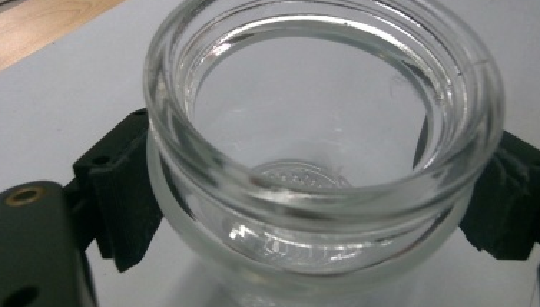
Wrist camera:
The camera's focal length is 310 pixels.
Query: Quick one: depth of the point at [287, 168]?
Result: I'd say 154 millimetres.
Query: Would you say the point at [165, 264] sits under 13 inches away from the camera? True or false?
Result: True.
